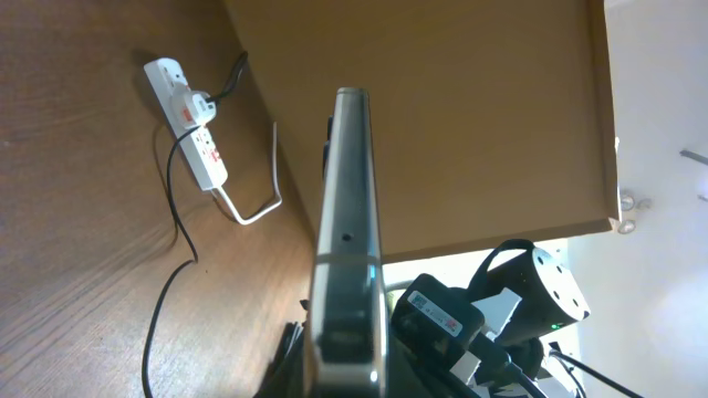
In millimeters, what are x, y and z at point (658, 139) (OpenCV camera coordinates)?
(2107, -418, 2462)

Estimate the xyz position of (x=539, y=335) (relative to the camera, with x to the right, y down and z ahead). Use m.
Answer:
(0.128, 0.094, 0.247)

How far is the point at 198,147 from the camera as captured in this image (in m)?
0.558

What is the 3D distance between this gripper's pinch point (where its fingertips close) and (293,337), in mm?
717

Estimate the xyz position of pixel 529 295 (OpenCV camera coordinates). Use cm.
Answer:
(11.8, 6.5, 24.2)

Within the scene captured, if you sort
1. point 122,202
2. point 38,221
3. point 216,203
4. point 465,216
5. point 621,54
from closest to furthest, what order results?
point 38,221
point 122,202
point 216,203
point 465,216
point 621,54

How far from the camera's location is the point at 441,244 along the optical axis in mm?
1007

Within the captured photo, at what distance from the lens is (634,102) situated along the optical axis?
7.905ft

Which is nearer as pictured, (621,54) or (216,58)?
(216,58)

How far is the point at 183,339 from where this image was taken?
0.468 meters

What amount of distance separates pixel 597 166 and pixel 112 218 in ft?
3.294

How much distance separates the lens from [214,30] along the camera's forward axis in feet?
2.511

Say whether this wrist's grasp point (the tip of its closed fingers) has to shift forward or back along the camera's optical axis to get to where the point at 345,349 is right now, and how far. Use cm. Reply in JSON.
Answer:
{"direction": "back", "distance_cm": 3.6}

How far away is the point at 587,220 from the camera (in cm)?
92.9

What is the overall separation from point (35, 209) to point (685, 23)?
323.0 cm

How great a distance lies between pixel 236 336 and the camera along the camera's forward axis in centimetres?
58.0

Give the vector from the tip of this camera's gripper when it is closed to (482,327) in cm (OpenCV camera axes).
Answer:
(7.2, 3.7, 10.2)

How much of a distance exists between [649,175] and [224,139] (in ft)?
9.850

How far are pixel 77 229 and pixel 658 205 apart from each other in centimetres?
333.0

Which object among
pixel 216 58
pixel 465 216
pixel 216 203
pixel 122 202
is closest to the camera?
pixel 122 202

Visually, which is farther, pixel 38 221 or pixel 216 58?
pixel 216 58

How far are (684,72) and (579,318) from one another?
301.5 centimetres

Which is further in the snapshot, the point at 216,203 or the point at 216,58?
the point at 216,58

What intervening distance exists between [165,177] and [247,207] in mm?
220

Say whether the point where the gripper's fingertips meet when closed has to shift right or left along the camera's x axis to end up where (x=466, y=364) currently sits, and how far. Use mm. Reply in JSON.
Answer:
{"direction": "right", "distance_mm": 59}

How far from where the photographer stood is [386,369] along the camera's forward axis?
0.204 feet

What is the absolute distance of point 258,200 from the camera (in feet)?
2.517
